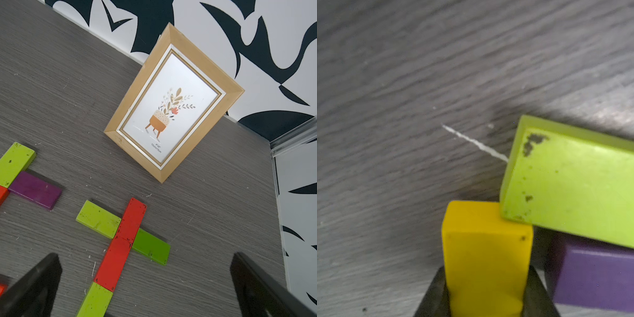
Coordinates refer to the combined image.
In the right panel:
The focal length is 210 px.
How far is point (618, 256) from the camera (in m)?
0.072
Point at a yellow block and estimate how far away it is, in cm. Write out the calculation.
Position in the image: (486, 241)
Edge pixels: (445, 269), (527, 273)
Size in pixels = √((527 - 445)² + (273 - 269)²) = 82 px
True size ≈ 2.8 cm
Depth = focal length · true size / size in pixels = 210 · 2.8 / 82 = 7.2 cm
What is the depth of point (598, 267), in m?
0.074
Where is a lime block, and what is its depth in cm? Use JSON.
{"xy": [611, 188], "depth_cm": 6.1}
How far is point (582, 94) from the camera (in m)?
0.066
